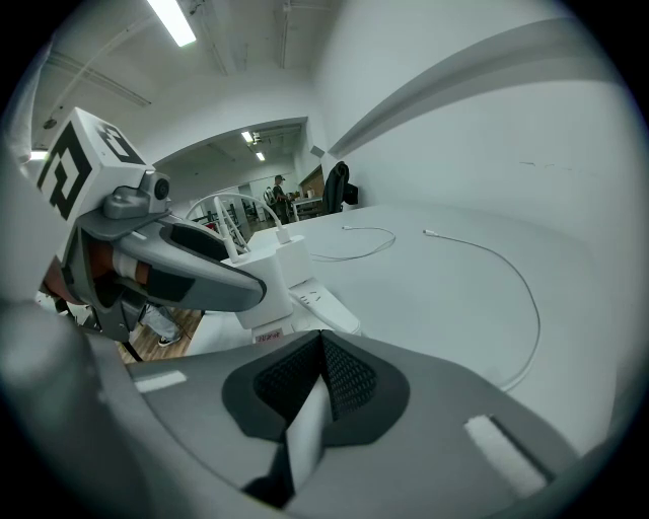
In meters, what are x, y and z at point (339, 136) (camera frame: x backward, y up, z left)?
(-1.609, 1.499, -0.161)

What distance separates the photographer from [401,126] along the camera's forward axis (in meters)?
0.894

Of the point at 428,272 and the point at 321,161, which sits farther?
the point at 321,161

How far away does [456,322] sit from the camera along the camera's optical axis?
121mm

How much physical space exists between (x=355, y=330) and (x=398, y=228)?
0.387 meters

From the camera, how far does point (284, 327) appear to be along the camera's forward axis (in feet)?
0.426

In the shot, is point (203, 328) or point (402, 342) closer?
point (402, 342)

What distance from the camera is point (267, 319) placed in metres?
0.133

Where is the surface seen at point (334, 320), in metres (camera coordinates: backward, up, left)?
(-0.136, -0.061, -0.007)

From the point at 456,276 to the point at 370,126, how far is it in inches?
66.54

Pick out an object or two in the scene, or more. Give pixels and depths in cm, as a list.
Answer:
- white power strip [326,309]: 14.9 cm

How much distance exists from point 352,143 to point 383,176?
795 millimetres

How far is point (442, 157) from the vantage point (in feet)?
2.288

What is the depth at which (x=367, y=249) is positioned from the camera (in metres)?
0.326

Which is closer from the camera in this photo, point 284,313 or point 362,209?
point 284,313

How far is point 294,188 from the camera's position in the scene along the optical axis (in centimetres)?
510.5

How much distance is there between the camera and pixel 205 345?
13.9cm

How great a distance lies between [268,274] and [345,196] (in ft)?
6.059
